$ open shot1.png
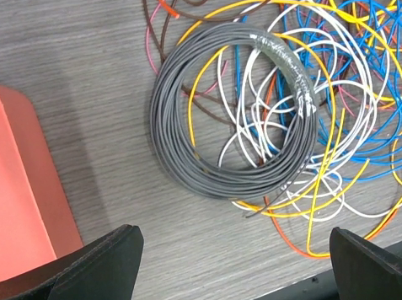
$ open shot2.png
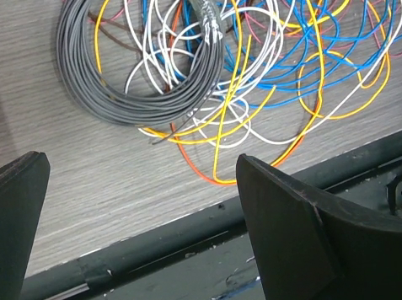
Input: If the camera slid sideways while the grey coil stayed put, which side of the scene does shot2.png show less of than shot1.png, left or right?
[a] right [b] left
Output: [b] left
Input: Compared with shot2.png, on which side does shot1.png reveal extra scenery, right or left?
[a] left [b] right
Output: [a] left
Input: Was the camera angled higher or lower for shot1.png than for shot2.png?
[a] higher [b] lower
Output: [a] higher
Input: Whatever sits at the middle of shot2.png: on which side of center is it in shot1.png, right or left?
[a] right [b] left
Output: [a] right
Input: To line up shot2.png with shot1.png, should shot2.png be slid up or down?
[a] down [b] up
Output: [a] down
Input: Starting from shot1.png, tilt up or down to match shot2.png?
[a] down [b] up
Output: [a] down
